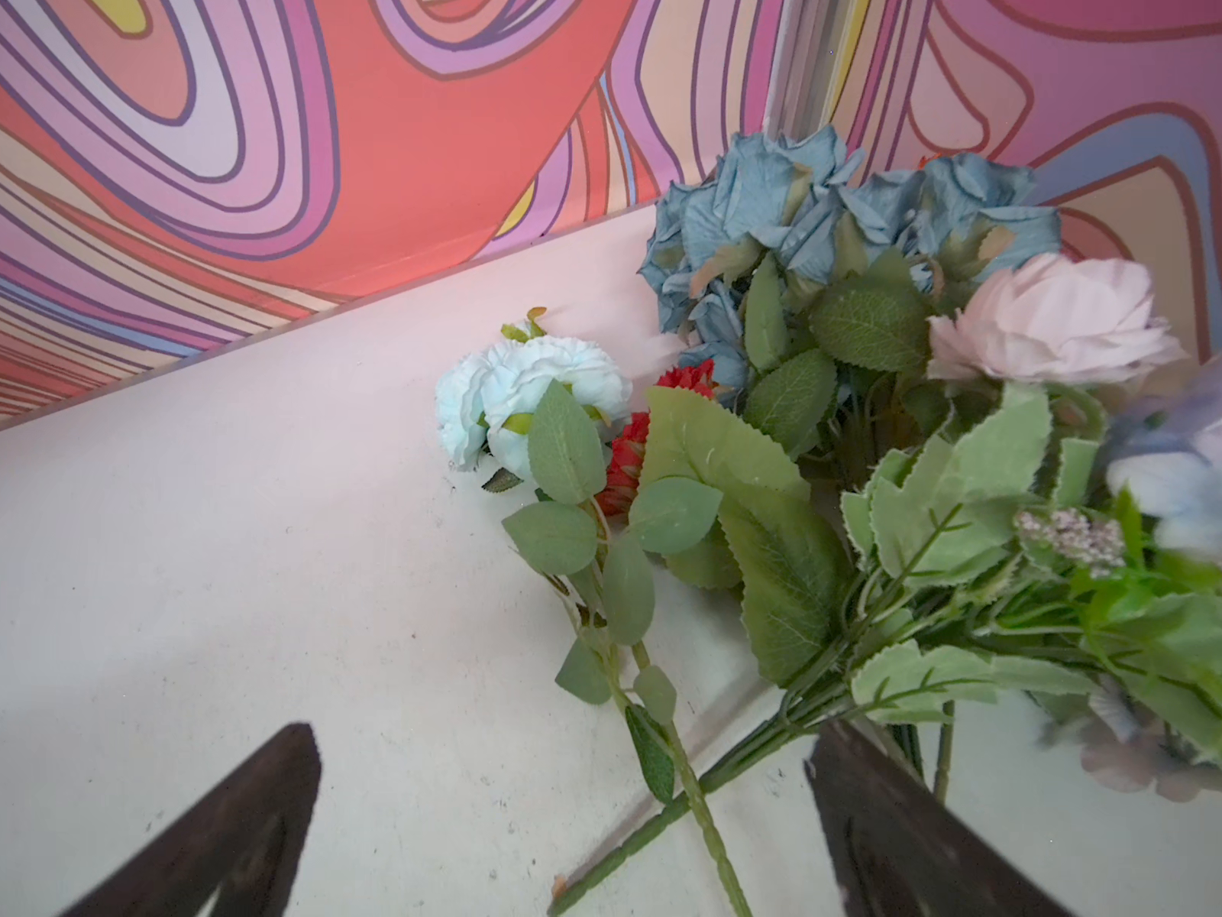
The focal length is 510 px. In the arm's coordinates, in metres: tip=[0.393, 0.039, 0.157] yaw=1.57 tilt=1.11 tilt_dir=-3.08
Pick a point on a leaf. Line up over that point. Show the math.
Leaf: at (565, 450)
Where the gripper would land: (608, 812)
Offset right in the picture ≈ -0.006 m
Offset up in the picture ≈ 0.124 m
Picture right, in the arm's axes = (cos(yaw), sin(yaw)) = (cos(1.57), sin(1.57)) = (0.001, 1.000)
Picture up, in the arm's axes = (-sin(yaw), cos(yaw)) = (-1.000, 0.001)
Move = offset right × picture right + offset up × picture up = -0.006 × (0.001, 1.000) + 0.124 × (-1.000, 0.001) = (-0.124, -0.006) m
New position = tip + move = (0.393, 0.039) + (-0.124, -0.006) = (0.269, 0.033) m
Distance to move = √((-0.124)² + (-0.006)²) = 0.124 m
Already lined up (within 0.02 m)? 0.124 ≥ 0.02, so no
